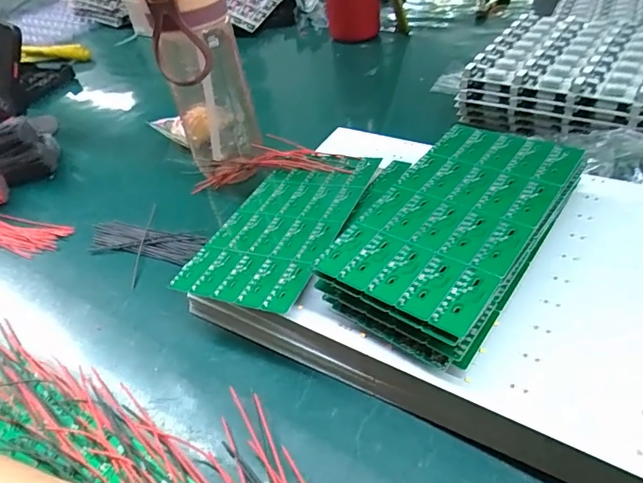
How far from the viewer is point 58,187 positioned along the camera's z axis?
55.6 centimetres

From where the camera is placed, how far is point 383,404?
291 mm

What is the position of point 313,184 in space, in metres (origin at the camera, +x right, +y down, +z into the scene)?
(-0.007, -0.050, 0.405)

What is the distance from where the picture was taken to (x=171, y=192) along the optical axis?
0.518 metres

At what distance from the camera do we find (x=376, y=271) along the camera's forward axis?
0.893 ft

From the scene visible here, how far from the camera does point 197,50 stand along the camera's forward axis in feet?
1.288

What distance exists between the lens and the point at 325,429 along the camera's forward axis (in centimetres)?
28.0

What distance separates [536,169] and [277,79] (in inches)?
31.38

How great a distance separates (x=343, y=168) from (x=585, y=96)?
0.234 metres

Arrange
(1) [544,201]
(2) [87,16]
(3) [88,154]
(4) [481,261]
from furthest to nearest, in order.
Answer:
1. (2) [87,16]
2. (3) [88,154]
3. (1) [544,201]
4. (4) [481,261]

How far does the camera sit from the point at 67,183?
565mm

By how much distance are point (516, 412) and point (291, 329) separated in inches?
5.66

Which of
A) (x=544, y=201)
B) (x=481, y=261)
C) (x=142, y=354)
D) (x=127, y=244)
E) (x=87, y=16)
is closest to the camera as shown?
(x=481, y=261)

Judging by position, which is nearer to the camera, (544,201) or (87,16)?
(544,201)

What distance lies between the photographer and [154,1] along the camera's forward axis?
1.208 feet

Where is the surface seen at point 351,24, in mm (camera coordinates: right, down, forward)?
(57, -410, 874)

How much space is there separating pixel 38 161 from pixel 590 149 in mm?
590

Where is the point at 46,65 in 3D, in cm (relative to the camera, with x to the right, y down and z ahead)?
(-49.2, -31.5, 82.9)

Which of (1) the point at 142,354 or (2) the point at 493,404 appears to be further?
(1) the point at 142,354

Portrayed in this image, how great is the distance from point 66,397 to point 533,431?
0.289 metres

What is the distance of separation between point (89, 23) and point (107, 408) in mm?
995

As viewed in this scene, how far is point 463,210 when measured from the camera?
0.302 m
